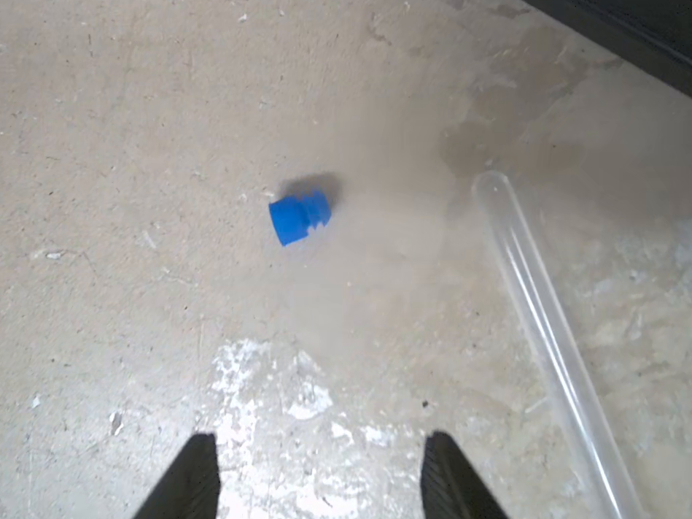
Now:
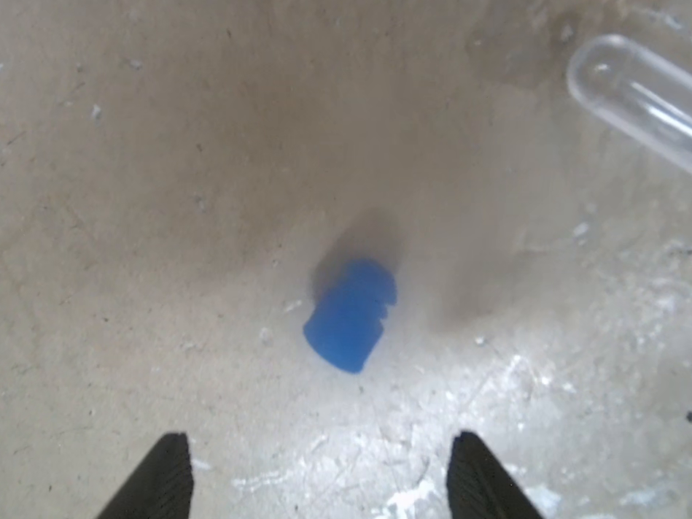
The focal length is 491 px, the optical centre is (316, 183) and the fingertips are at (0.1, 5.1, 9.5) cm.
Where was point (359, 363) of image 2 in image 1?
[284, 243]
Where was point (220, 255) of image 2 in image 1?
[250, 138]
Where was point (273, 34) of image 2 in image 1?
[357, 54]
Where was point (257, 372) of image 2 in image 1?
[222, 215]
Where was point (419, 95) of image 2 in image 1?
[404, 137]
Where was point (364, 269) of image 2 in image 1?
[319, 199]
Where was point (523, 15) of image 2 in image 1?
[475, 139]
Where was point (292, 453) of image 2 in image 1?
[207, 274]
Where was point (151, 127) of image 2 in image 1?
[265, 48]
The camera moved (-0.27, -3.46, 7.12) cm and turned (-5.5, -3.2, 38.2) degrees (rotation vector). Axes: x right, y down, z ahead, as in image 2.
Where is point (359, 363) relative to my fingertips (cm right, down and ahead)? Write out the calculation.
Match in image 1: (284, 243)
Lens distortion: small
With the camera's turn undone = (284, 243) rotated by (5.5, 3.2, -38.2) degrees = (338, 197)
Disparity in y = 197 - 363 = -166 px
Pixels from centre = 197 - 183 = 14 px
Depth = (focal length * move down - pixels from centre * move ahead) / disparity = (491 * (-3.46) - 14 * 7.12) / (-166) = (-1698.86 - 99.68) / (-166) = -1798.54 / (-166) = 10.8 cm
Right of the camera ~ 0.9 cm
Down from the camera ~ 3.7 cm
Offset = (right, down, depth) - fingertips = (0.9, 3.7, 10.8) - (0.1, 5.1, 9.5) = (0.8, -1.4, 1.3) cm
Would the fingertips close on that exact spot? no
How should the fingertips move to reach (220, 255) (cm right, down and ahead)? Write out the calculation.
Match in image 1: (250, 138)
Lens distortion: small
With the camera's turn undone = (250, 138) rotated by (5.5, 3.2, -38.2) degrees = (246, 136)
Disparity in y = 136 - 255 = -119 px
Pixels from centre = 136 - 183 = -47 px
Depth = (focal length * move down - pixels from centre * move ahead) / disparity = (491 * (-3.46) - (-47) * 7.12) / (-119) = (-1698.86 - (-334.64)) / (-119) = -1364.22 / (-119) = 11.5 cm
Right of the camera = (x - centre x) * depth / focal length = (220 - 316) * 11.5 / 491 = -2.2 cm
Down from the camera = (y - centre y) * depth / focal length = (255 - 183) * 11.5 / 491 = 1.7 cm
Offset = (right, down, depth) - fingertips = (-2.2, 1.7, 11.5) - (0.1, 5.1, 9.5) = (-2.3, -3.4, 2.0) cm
Would the fingertips close on that exact spot? no
